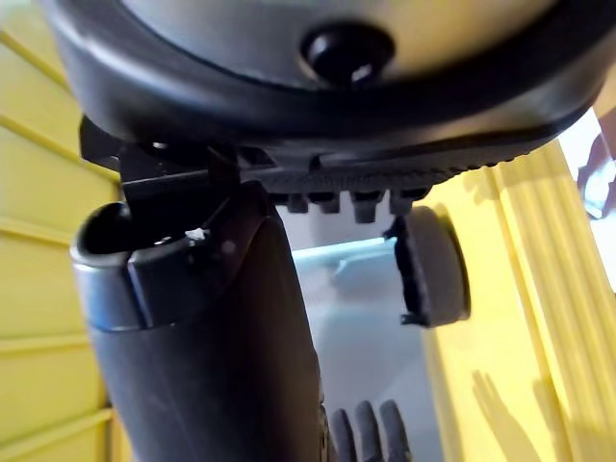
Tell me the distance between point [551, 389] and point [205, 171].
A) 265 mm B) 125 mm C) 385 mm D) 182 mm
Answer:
D
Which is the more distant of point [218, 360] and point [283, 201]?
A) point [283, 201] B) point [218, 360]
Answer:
A
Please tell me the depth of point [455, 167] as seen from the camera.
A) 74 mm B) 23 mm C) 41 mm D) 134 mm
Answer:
A
